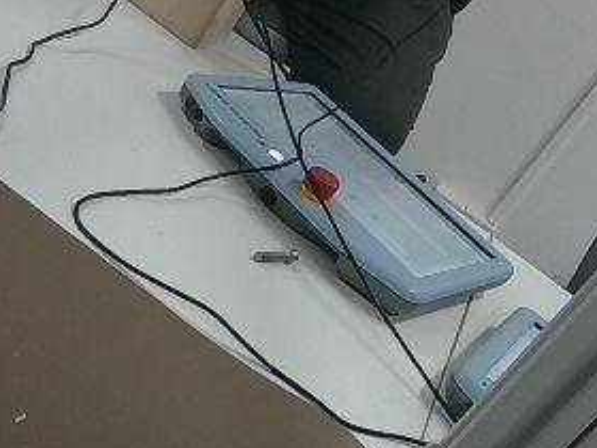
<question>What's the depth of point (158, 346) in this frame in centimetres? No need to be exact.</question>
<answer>40</answer>
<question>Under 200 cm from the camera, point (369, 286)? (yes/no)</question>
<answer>yes</answer>
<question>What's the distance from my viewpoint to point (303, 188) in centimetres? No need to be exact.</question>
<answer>82</answer>
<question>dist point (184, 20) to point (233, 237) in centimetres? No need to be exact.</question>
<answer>36</answer>
